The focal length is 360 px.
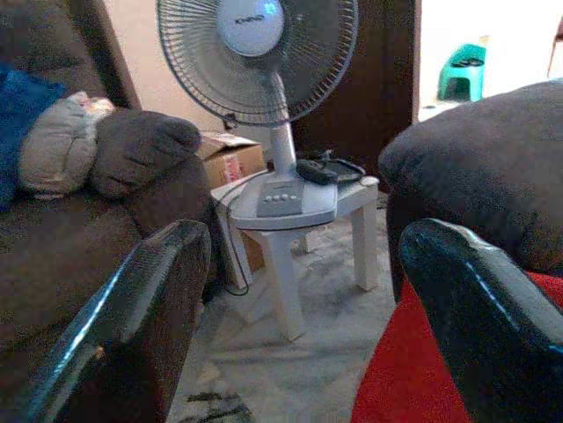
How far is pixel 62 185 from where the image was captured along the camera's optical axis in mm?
842

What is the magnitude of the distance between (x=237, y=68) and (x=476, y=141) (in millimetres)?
416

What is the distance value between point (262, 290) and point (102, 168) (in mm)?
570

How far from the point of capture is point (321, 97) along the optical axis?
2.168ft

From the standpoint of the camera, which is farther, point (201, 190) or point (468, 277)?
point (201, 190)

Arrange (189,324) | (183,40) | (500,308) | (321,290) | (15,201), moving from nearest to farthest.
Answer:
(500,308) < (189,324) < (183,40) < (15,201) < (321,290)

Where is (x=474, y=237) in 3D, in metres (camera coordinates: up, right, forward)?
(-0.007, 0.043, 0.079)

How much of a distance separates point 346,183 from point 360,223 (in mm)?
120

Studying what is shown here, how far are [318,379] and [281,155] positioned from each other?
523mm

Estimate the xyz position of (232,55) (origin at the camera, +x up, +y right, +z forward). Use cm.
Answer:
(27.1, -9.0, 63.5)

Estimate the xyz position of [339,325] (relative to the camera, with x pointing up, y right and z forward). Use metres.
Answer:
(-0.309, 0.148, 0.932)

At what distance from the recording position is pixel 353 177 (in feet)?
2.89

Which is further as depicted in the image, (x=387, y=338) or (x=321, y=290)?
(x=321, y=290)

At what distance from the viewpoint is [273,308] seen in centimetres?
102.6

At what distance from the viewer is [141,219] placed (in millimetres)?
862

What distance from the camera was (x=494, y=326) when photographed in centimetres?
6.3

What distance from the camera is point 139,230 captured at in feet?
2.84

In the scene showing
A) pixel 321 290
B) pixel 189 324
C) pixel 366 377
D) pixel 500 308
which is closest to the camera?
pixel 500 308

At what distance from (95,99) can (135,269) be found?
4.063ft

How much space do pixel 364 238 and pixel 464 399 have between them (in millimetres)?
893

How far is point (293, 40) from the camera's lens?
2.067 ft

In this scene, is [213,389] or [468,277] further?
[213,389]

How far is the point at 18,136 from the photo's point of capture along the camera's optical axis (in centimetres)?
79.2
